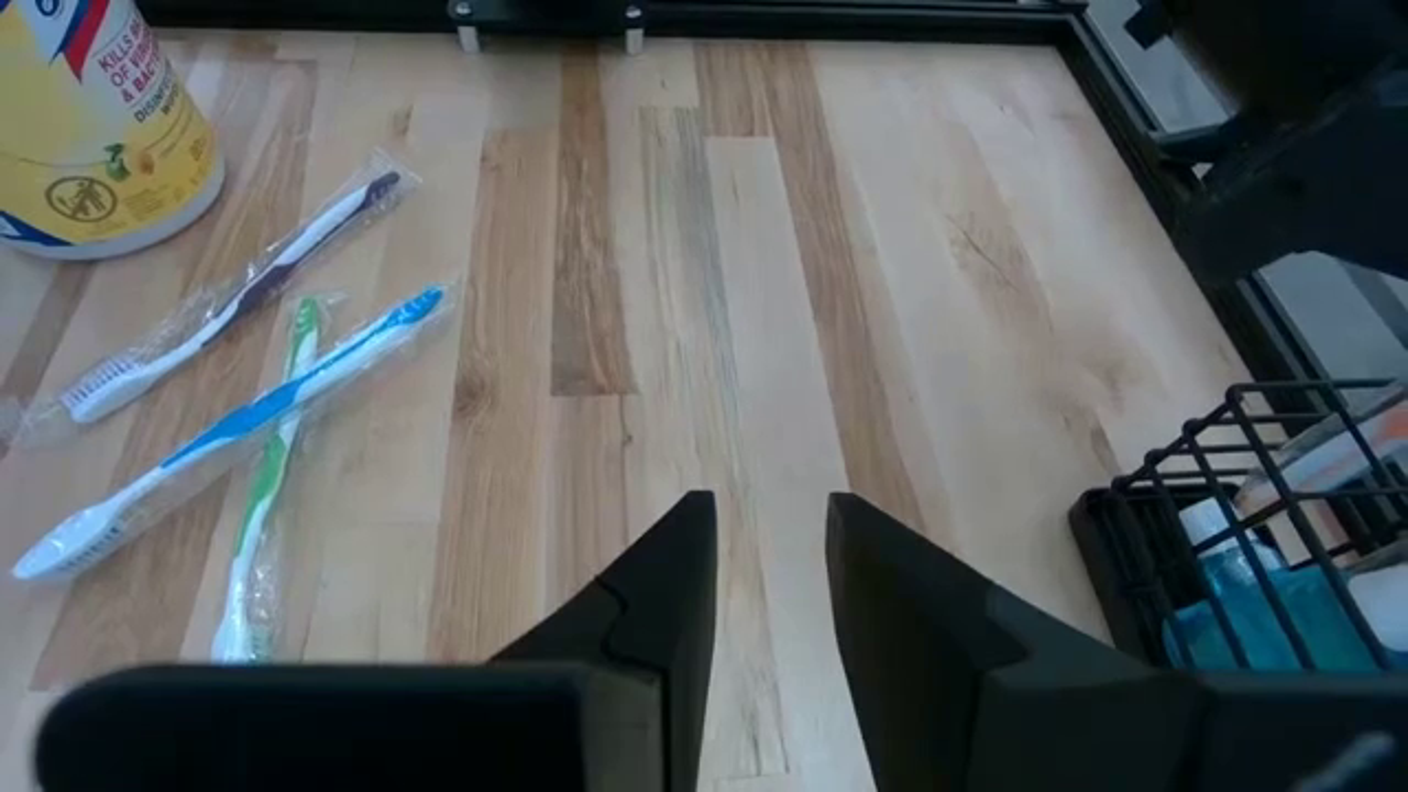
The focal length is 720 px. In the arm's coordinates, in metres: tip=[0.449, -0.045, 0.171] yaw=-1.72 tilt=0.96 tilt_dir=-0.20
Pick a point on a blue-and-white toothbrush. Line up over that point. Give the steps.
Blue-and-white toothbrush: pixel (91, 535)
Where the gripper would land: (694, 732)
Error right in the image ≈ -0.223 m
Error up in the image ≈ 0.058 m
Image right, in the arm's axes = (cos(yaw), sin(yaw)) = (cos(-1.72), sin(-1.72)) = (-0.149, -0.989)
Image up, in the arm's axes = (-sin(yaw), cos(yaw)) = (0.989, -0.149)
Move = error right × image right + error up × image up = -0.223 × (-0.149, -0.989) + 0.058 × (0.989, -0.149) = (0.091, 0.212) m
Goal = tip + move = (0.449, -0.045) + (0.091, 0.212) = (0.540, 0.167) m
Distance to move = √(0.091² + 0.212²) = 0.231 m
Already lined up (within 0.02 m)? 0.231 ≥ 0.02, so no
